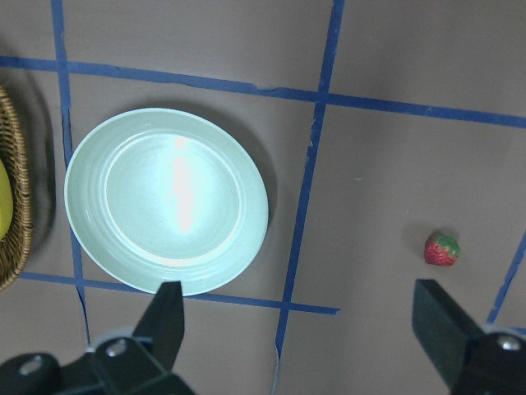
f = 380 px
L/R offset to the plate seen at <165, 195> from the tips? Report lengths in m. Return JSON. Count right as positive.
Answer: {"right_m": -0.121}
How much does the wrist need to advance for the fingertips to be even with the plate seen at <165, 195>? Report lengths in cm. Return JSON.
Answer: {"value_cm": 22.8}
